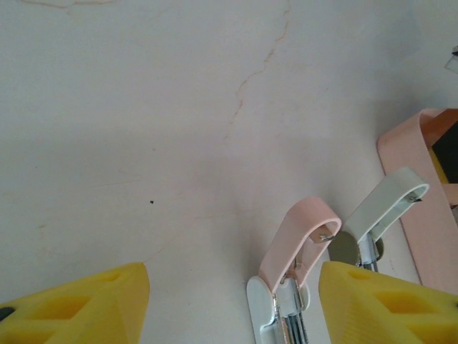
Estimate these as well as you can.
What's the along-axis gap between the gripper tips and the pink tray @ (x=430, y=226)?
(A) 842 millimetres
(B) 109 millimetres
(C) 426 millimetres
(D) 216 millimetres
(B)
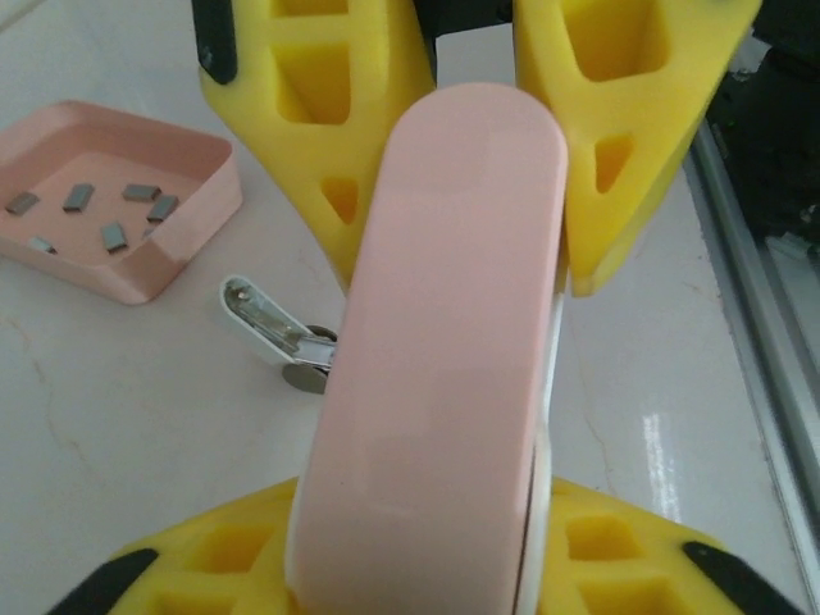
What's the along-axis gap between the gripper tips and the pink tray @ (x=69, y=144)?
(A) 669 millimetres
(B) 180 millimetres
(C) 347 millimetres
(C)
